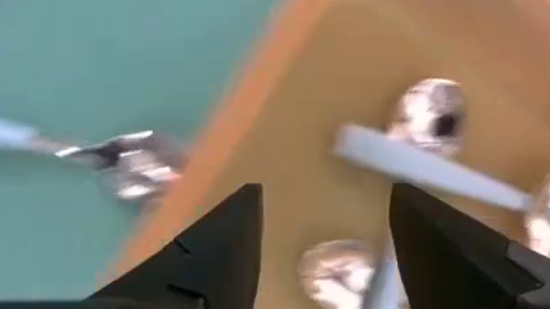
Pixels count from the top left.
The arm's lateral step to align the jaws with the pale spoon @ column 444, row 168 is 5.3 cm to the right.
In the gripper's forward direction, the gap from the tips to the pale spoon @ column 444, row 168 measures 8.2 cm.
